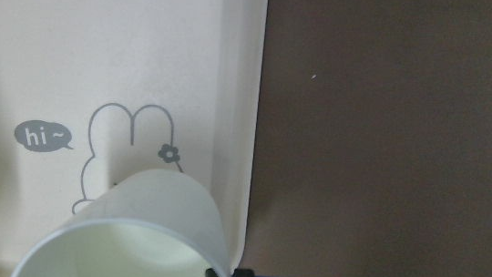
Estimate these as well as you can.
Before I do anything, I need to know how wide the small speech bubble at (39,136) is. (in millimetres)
15 millimetres
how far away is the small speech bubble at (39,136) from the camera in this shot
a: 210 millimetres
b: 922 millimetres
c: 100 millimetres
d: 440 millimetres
a: 210 millimetres
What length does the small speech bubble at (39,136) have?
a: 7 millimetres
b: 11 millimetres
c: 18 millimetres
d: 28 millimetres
d: 28 millimetres
